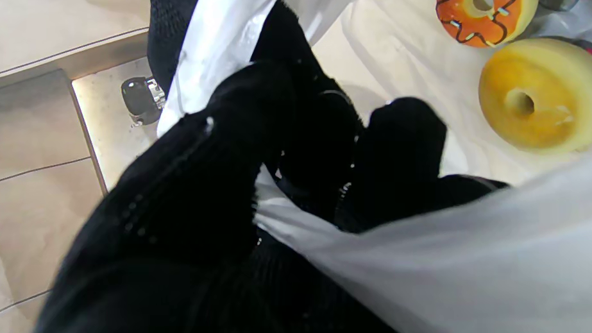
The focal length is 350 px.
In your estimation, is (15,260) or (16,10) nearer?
(15,260)

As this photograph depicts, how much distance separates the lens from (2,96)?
63.8 cm

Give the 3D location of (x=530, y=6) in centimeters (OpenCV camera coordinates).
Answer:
(13.9, -9.6, 22.5)

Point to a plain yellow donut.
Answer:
[547,96]

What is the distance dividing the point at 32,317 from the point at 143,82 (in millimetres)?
493

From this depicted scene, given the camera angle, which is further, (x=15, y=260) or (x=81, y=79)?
(x=81, y=79)

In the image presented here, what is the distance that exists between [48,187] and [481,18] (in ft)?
2.161

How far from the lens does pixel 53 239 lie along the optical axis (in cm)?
52.3

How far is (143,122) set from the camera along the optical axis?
0.708m

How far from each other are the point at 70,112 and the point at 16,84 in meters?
0.141

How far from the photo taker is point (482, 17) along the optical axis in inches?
9.63

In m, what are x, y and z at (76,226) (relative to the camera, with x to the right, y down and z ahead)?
(-0.367, 0.101, 0.544)

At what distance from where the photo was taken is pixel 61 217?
54.7 centimetres

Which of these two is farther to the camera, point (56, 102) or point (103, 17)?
point (103, 17)

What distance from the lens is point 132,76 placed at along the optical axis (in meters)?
0.741

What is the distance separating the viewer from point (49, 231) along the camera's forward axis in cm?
52.8

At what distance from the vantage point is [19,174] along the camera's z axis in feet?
1.857

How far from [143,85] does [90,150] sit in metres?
0.189
